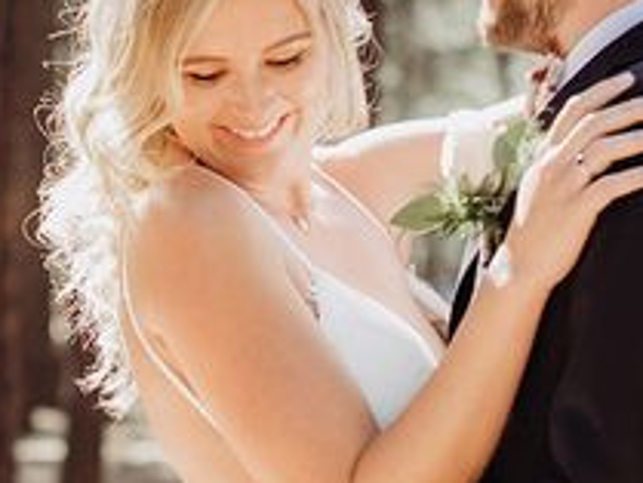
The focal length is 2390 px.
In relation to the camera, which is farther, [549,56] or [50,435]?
[50,435]

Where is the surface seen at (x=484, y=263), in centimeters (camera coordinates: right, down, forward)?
(19, 3, 285)

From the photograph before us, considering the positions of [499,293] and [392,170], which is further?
[392,170]

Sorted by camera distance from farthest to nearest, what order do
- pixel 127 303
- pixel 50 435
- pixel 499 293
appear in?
pixel 50 435, pixel 127 303, pixel 499 293

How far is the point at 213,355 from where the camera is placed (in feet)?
9.58

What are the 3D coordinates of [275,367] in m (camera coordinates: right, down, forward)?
(-0.06, 0.15, 2.89)

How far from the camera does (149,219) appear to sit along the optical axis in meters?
3.06

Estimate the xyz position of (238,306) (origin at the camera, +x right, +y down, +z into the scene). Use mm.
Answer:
(-102, 79, 2947)

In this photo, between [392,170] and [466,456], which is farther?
[392,170]

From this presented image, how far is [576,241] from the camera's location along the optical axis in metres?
2.58

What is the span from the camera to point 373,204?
155 inches

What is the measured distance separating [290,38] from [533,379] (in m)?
0.71

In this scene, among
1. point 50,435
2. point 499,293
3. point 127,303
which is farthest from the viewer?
point 50,435

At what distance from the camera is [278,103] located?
3171 millimetres

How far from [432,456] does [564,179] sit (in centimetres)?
36

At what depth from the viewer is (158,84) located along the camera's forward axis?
3.09 m

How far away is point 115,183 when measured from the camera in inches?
124

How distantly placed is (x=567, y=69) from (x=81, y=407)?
1343 centimetres

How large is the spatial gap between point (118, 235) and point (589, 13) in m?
0.73

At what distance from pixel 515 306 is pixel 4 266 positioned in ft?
37.6

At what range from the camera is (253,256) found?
2.99 meters

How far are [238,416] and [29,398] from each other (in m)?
23.5

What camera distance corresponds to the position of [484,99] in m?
47.9
